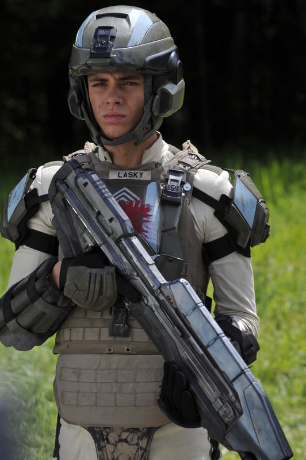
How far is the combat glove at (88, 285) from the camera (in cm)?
480.0
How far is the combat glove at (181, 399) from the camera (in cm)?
480.0
